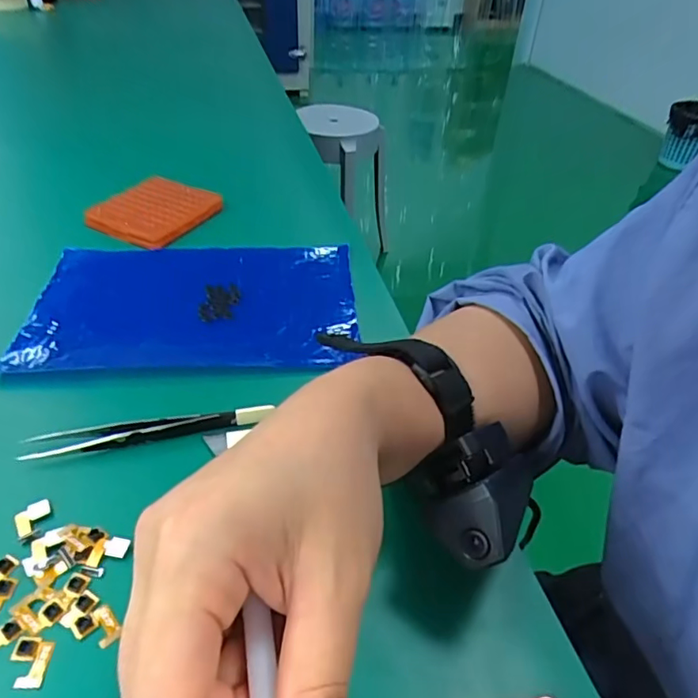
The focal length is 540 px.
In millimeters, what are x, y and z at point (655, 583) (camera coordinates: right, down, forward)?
(145, 111, 254)

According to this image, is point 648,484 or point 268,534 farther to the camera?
point 648,484

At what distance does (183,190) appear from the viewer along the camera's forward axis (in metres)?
0.486

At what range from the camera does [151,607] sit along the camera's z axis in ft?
0.419

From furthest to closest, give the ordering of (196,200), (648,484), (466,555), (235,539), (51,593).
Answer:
(196,200)
(648,484)
(51,593)
(466,555)
(235,539)

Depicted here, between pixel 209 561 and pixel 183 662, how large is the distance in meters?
0.022

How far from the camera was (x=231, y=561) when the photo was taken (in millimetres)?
133

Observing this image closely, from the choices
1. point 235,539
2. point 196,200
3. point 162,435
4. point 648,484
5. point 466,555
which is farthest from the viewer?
point 196,200

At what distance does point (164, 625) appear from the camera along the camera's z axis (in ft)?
0.410

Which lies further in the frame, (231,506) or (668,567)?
(668,567)

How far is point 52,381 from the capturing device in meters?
0.321

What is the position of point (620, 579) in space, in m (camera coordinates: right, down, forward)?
(0.140, 0.118, 0.276)

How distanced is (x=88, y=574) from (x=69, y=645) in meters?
0.029

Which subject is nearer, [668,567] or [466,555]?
[466,555]

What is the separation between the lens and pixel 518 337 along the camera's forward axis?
0.288m

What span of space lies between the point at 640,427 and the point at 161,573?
21.0 cm

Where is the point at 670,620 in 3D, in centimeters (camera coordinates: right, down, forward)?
(14.6, 12.3, 24.5)

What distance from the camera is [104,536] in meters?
0.245

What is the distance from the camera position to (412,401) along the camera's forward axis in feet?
0.711

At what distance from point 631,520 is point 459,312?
0.137 meters

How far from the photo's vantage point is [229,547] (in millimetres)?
135

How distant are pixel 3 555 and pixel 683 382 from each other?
30.2 cm

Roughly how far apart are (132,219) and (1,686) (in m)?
0.352
